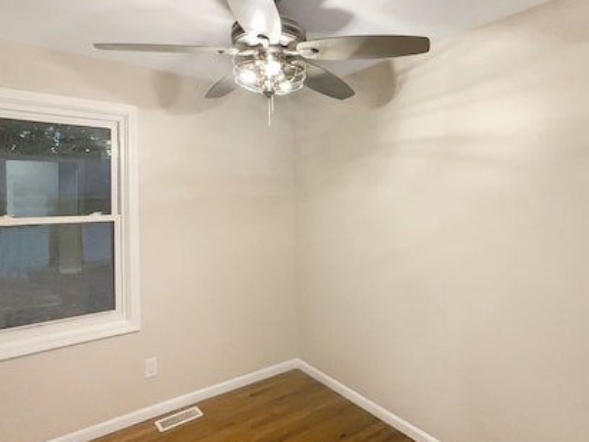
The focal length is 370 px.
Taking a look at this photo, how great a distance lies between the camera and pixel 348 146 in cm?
265

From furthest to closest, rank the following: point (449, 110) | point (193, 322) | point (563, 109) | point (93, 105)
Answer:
point (193, 322) → point (93, 105) → point (449, 110) → point (563, 109)

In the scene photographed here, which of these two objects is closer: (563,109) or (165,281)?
(563,109)

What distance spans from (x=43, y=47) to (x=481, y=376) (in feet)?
10.2

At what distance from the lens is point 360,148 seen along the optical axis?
8.34ft

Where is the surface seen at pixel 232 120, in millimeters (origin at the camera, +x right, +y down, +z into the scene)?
(-483, -810, 2906)

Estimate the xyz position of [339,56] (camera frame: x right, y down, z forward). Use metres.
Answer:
(0.20, -0.71, 1.49)

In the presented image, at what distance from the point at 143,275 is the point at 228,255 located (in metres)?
0.62

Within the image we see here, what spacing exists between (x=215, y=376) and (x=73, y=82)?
7.49 feet

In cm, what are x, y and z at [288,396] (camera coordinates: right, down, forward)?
(-3, 131, 289)

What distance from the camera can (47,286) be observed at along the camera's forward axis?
243 cm

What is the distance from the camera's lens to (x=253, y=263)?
3101 mm

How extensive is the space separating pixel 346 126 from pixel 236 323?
1.78 m

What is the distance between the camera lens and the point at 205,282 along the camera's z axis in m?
2.88

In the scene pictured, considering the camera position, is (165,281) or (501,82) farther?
(165,281)

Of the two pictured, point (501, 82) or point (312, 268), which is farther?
point (312, 268)

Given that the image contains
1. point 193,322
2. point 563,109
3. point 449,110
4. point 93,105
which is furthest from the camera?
point 193,322

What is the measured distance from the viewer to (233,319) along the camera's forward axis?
3.03 m

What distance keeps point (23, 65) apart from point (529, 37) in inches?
108

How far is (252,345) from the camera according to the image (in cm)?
313

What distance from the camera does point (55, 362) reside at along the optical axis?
2.39 m

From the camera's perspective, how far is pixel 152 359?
2699 mm

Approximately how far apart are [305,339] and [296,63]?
242 cm
